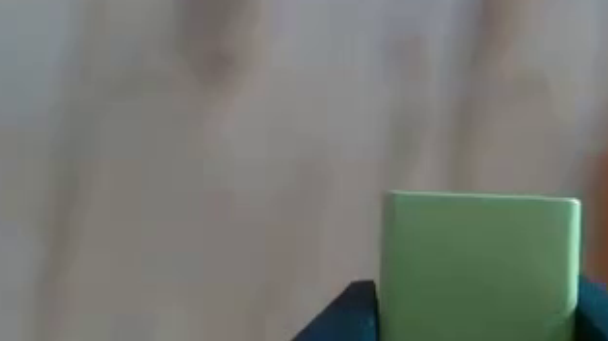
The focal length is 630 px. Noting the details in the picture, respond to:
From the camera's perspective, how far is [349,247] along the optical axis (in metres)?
0.16

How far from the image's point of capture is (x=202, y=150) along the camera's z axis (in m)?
0.16

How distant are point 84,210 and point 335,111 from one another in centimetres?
6.5

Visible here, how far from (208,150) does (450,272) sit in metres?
0.09

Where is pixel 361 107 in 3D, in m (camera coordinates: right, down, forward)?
(0.015, -0.016, 0.163)

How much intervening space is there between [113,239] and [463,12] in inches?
4.15

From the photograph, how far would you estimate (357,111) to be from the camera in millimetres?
163

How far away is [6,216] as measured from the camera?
0.16 metres

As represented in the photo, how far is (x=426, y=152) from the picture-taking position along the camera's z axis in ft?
0.54

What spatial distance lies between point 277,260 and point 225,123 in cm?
3.6

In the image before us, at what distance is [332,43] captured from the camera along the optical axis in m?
0.16

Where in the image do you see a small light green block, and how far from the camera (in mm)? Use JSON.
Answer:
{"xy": [481, 299], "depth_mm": 86}

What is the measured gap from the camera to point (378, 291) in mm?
90

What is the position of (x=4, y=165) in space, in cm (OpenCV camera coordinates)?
(-6.8, -0.1, 15.8)

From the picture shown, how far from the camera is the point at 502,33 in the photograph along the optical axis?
16.6cm
